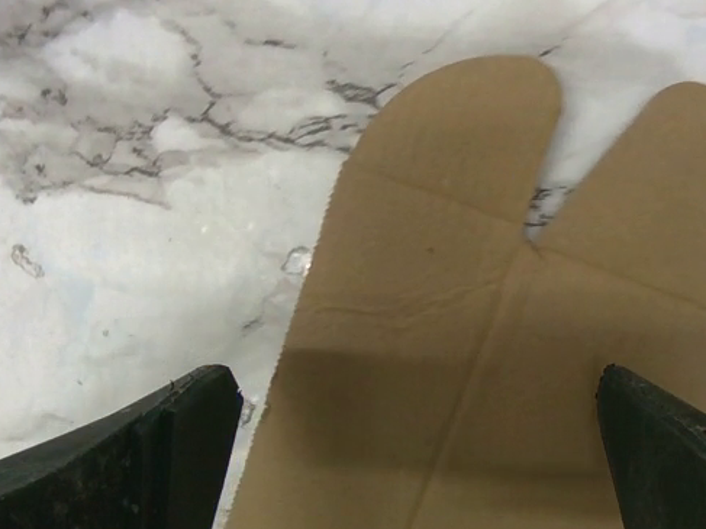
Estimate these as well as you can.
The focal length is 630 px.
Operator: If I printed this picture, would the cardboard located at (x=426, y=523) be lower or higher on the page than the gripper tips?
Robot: lower
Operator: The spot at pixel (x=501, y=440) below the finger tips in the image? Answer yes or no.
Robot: yes
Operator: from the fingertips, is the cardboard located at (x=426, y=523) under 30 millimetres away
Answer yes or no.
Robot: no
